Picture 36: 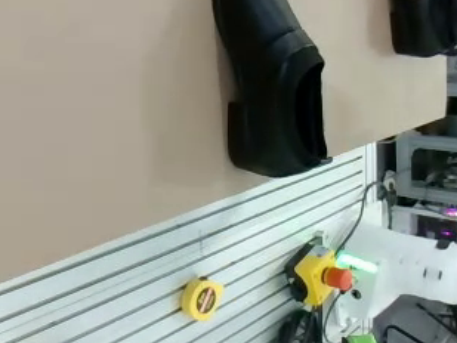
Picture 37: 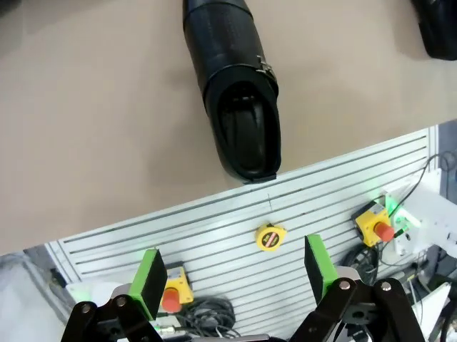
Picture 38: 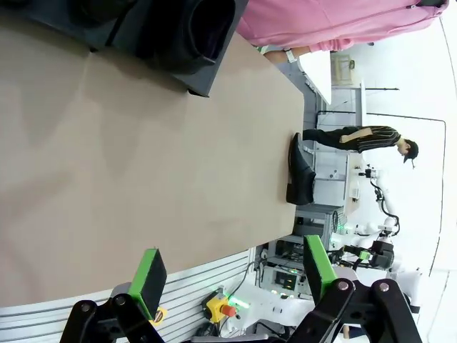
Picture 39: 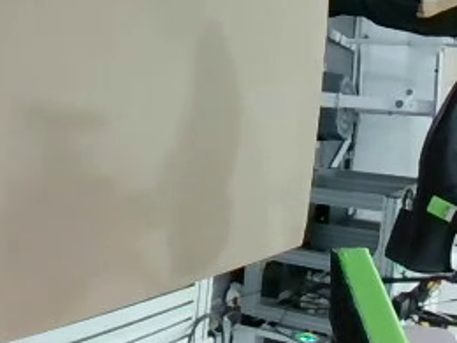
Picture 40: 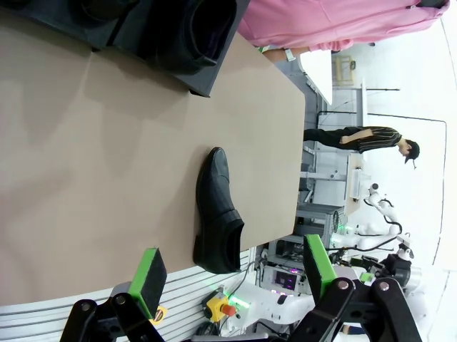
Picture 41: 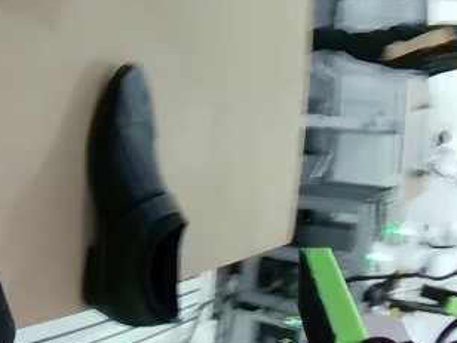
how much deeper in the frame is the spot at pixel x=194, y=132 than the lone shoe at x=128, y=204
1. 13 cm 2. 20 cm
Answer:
2. 20 cm
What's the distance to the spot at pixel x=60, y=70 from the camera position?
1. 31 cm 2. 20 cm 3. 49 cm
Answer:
3. 49 cm
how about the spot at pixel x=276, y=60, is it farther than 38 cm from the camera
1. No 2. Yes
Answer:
2. Yes
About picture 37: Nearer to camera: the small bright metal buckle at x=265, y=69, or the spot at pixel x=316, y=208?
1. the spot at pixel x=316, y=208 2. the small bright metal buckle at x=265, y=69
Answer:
2. the small bright metal buckle at x=265, y=69
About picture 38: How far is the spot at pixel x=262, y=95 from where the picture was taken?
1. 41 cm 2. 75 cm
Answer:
2. 75 cm
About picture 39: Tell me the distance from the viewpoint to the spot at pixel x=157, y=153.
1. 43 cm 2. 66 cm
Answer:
2. 66 cm
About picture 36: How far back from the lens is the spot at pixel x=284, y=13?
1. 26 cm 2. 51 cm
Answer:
2. 51 cm
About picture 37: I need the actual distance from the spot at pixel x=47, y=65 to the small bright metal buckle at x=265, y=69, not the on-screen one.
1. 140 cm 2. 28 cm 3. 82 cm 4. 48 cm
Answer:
2. 28 cm
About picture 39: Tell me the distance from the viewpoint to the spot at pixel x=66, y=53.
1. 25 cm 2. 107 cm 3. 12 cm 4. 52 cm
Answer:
4. 52 cm
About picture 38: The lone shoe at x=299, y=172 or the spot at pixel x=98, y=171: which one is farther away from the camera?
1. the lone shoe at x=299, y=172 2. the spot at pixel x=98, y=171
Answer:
1. the lone shoe at x=299, y=172
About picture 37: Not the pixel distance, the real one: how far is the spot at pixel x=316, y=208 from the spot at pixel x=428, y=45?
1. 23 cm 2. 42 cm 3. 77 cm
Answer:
2. 42 cm
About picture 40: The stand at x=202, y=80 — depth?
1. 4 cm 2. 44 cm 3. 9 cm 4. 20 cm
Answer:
2. 44 cm
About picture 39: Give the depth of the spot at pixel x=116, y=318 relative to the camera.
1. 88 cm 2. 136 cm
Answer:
1. 88 cm
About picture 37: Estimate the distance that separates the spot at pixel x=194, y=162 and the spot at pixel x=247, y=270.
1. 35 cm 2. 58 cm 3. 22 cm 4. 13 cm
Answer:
1. 35 cm
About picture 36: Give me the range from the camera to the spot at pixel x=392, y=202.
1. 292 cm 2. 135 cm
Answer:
1. 292 cm
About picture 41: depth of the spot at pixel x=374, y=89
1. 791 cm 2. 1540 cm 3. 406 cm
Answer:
3. 406 cm
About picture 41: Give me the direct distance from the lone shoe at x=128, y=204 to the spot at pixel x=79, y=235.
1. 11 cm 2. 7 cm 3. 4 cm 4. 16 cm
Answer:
2. 7 cm
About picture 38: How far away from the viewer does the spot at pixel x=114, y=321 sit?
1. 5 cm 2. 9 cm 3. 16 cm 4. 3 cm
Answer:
2. 9 cm
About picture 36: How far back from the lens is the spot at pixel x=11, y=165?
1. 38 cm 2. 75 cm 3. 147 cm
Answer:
1. 38 cm
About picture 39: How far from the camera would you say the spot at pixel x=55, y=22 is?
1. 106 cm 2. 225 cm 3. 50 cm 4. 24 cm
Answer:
3. 50 cm
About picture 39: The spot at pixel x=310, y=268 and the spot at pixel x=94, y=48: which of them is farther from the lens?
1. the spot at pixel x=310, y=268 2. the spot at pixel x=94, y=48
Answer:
1. the spot at pixel x=310, y=268
